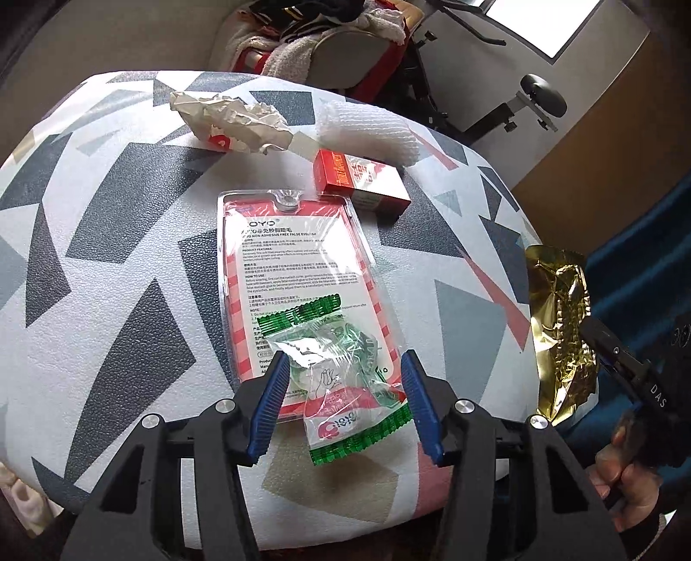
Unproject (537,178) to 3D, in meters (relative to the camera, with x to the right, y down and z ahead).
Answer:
(0.516, -0.290, 0.528)

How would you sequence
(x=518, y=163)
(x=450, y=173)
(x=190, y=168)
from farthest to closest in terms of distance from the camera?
(x=518, y=163) → (x=450, y=173) → (x=190, y=168)

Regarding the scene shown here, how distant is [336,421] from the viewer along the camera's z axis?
0.378 feet

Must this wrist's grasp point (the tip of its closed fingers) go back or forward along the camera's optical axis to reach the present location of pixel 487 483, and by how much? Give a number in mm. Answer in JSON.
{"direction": "back", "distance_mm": 88}

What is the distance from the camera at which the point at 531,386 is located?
22.4 centimetres

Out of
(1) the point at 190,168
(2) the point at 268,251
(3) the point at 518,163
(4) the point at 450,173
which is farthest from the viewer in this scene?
(3) the point at 518,163

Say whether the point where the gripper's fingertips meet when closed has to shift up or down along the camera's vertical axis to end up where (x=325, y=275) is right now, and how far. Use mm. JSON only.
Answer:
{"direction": "up", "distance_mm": 43}

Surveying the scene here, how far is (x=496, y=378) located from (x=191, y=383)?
0.25m

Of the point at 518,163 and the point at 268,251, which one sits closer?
the point at 268,251

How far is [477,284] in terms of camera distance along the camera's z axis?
26.1 cm

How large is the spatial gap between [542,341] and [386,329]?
114 mm

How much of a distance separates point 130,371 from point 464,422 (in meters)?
0.17

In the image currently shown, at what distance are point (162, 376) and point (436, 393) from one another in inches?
5.57

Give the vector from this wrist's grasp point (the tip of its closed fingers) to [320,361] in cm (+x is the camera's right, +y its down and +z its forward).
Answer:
(-1.2, 0.4, 0.2)

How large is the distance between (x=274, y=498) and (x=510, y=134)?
1.35m

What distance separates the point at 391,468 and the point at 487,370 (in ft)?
0.42

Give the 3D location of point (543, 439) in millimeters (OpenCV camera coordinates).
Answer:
(58, 44, 51)

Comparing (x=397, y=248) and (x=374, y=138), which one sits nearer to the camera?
(x=397, y=248)

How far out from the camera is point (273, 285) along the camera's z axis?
161 millimetres

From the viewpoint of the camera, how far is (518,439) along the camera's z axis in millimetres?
58

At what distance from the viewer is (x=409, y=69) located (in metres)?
0.83

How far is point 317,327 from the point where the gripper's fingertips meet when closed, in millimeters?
25

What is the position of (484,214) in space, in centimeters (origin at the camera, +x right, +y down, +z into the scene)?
(21.5, -11.1, 35.5)

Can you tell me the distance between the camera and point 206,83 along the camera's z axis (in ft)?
0.92

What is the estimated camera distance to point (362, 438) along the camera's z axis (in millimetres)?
117

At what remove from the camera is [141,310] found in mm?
131
